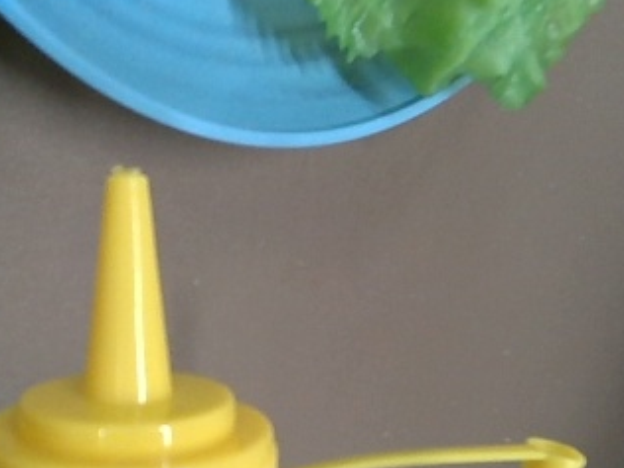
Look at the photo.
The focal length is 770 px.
### What is the depth value of the blue plate at 158,44? I need it in cm. Number only.
15.8

### Find the depth of point 101,395. I need it in cm. Number only.
9.0

### Need depth of point 265,178 from the camera. I need it in cm. Number only.
20.1

### How far is point 611,64 from me, looking through this camera? I need it in cm. Number only.
28.5

### I want to know how far point 79,241 is from the blue plate at 158,44. I need it in cm. Number only.
4.8

